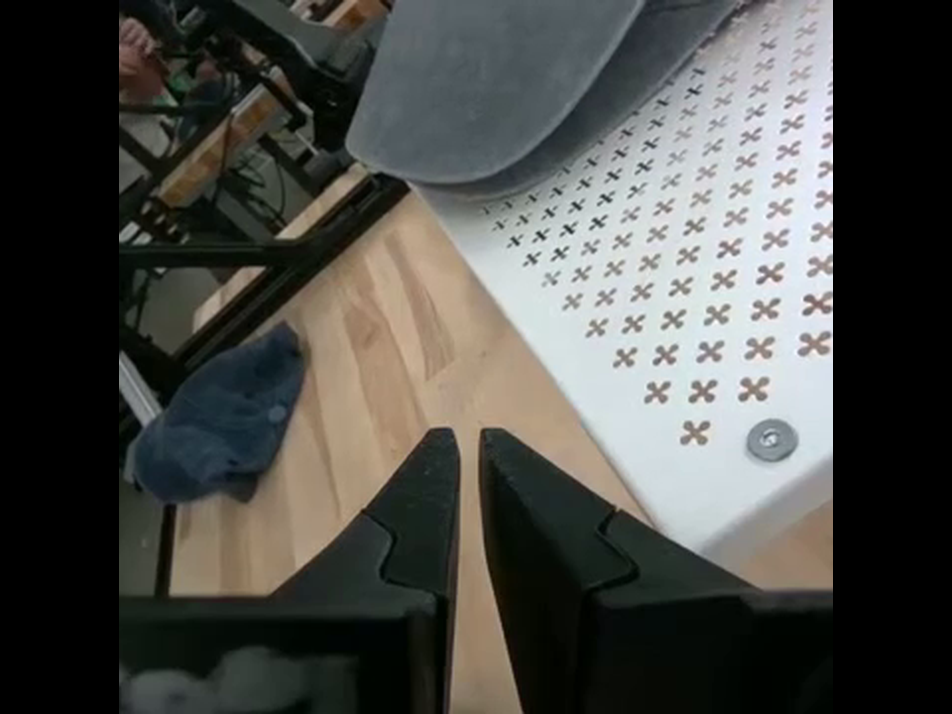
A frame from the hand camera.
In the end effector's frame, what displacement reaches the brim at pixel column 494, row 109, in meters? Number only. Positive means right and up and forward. [+0.017, +0.056, +0.157]
